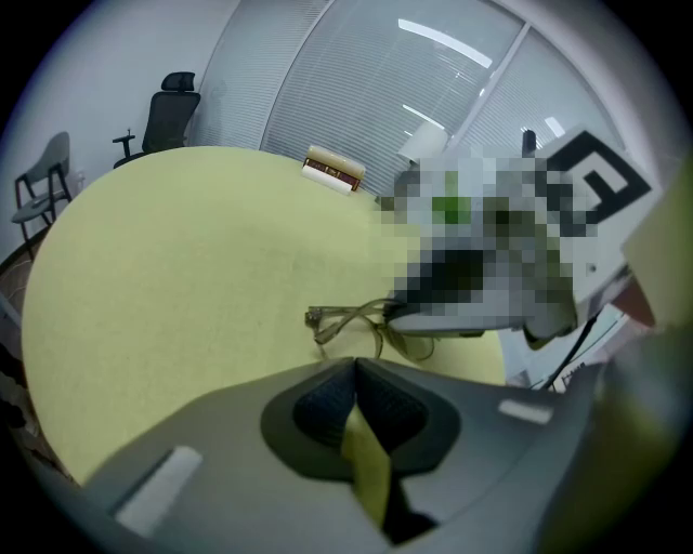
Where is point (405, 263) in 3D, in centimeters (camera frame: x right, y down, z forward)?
(11.0, -2.3, 30.6)

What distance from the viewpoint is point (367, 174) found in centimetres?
84.6

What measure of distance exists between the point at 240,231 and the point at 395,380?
207mm

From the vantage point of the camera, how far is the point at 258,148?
35.74 inches

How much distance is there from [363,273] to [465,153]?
38.20 inches

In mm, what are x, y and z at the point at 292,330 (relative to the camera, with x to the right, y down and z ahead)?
(-43, 43, 118)

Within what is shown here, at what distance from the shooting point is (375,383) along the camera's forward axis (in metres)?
0.08

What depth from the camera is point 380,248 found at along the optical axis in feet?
0.99

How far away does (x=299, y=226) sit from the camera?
230 mm

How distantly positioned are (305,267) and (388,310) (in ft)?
0.32

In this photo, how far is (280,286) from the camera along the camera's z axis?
142 mm

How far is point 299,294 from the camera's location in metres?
0.14

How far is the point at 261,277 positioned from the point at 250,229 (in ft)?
0.26

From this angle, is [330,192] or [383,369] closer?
[383,369]

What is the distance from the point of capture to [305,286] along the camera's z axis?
15.5 cm

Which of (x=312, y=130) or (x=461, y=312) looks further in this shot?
(x=312, y=130)

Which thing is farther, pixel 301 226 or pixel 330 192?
pixel 330 192
